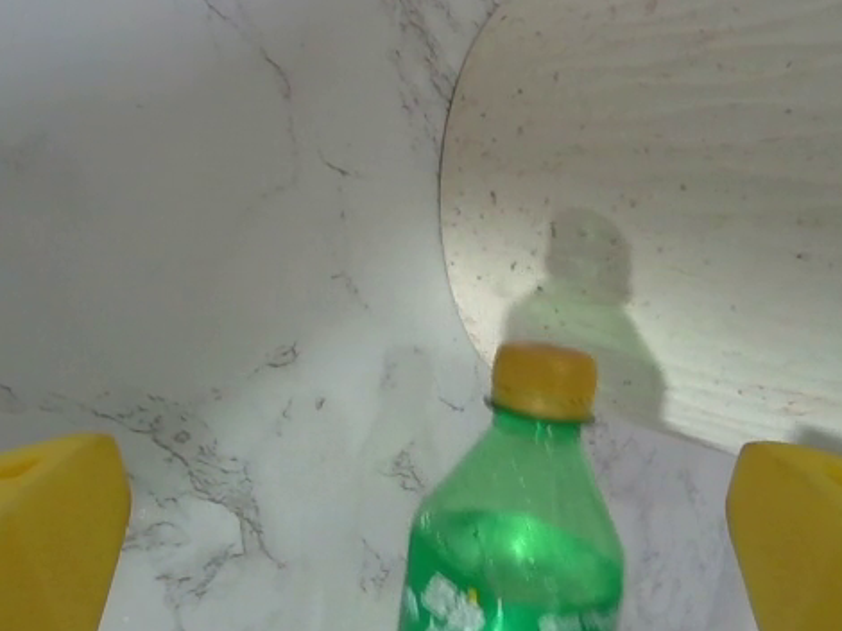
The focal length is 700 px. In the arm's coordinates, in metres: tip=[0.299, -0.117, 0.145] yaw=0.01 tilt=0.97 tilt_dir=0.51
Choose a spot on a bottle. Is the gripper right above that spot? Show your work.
Bottle: at (513, 585)
Spot straight below the gripper: (14, 332)
Gap right in the picture ≈ 0.073 m
Gap up in the picture ≈ -0.062 m
Picture right, in the arm's axes = (cos(yaw), sin(yaw)) = (cos(0.01), sin(0.01)) = (1.000, 0.010)
Picture up, in the arm's axes = (-sin(yaw), cos(yaw)) = (-0.010, 1.000)
Move = gap right × picture right + gap up × picture up = 0.073 × (1.000, 0.010) + (-0.062) × (-0.010, 1.000) = (0.074, -0.061) m
Target = tip + move = (0.299, -0.117) + (0.074, -0.061) = (0.373, -0.178) m
Length of the move = √(0.074² + (-0.061)²) = 0.096 m
Lined up (within 0.02 m)? 0.096 ≥ 0.02, so no
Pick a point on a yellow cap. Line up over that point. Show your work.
Yellow cap: at (549, 382)
Spot straight below the gripper: (14, 332)
Gap right in the picture ≈ 0.095 m
Gap up in the picture ≈ -0.015 m
Picture right, in the arm's axes = (cos(yaw), sin(yaw)) = (cos(0.01), sin(0.01)) = (1.000, 0.010)
Picture up, in the arm's axes = (-sin(yaw), cos(yaw)) = (-0.010, 1.000)
Move = gap right × picture right + gap up × picture up = 0.095 × (1.000, 0.010) + (-0.015) × (-0.010, 1.000) = (0.095, -0.014) m
Target = tip + move = (0.299, -0.117) + (0.095, -0.014) = (0.394, -0.131) m
Length of the move = √(0.095² + (-0.014)²) = 0.096 m
Already lined up (within 0.02 m)? 0.096 ≥ 0.02, so no
